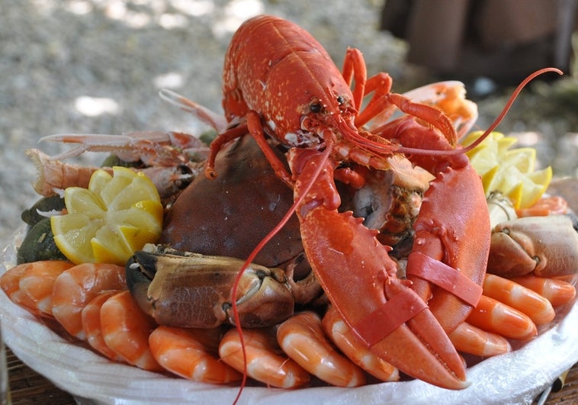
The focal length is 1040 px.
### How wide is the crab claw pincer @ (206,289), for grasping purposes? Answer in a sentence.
That'd be about 4.3cm.

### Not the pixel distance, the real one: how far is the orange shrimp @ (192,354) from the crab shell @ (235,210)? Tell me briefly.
roughly 11.9cm

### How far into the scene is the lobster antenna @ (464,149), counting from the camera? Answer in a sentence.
That's 61.8cm.

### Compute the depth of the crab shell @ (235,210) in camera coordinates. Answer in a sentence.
The camera is 70.0cm from the crab shell @ (235,210).

